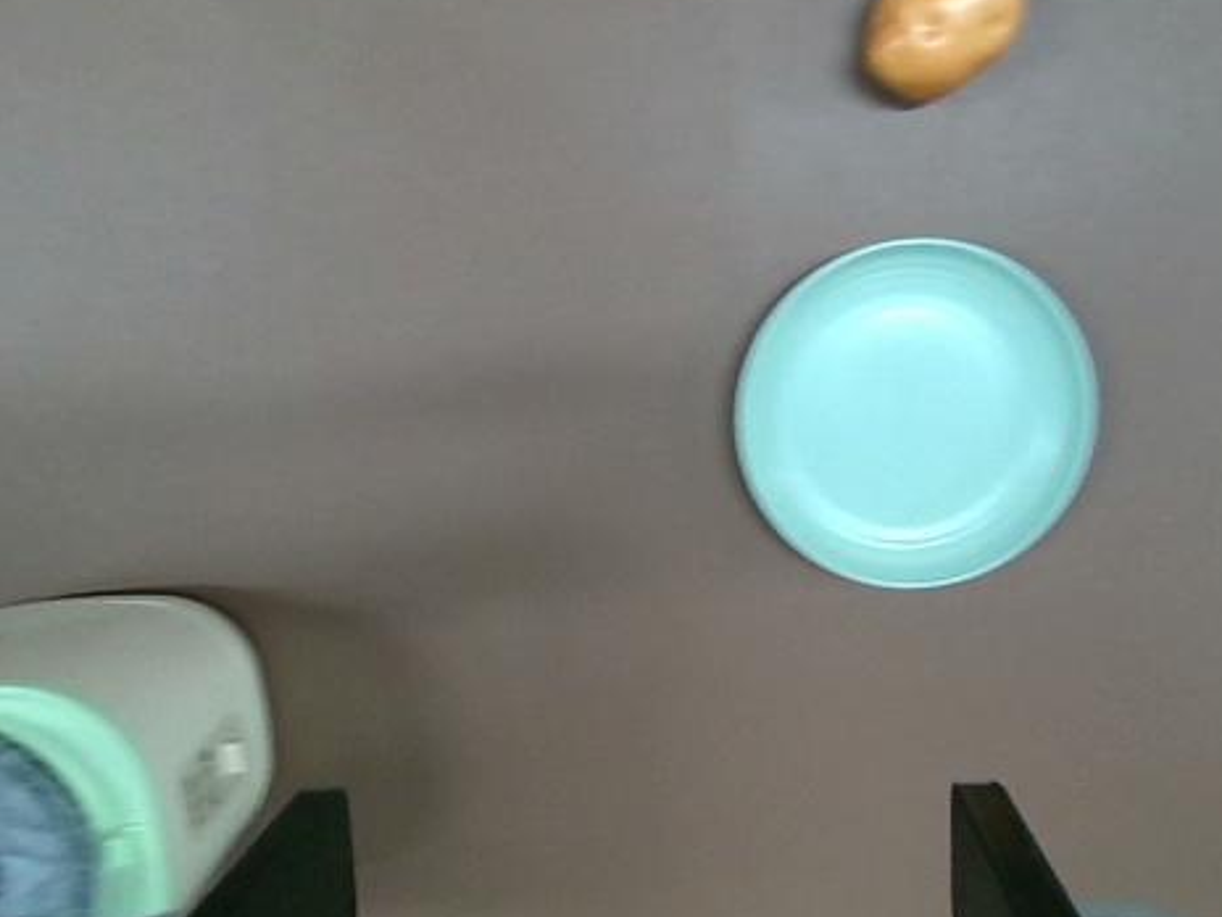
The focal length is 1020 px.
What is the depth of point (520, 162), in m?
0.564
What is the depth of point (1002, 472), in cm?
59.0
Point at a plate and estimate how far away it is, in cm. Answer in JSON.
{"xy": [915, 386], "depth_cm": 58.1}
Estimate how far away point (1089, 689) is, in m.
0.622
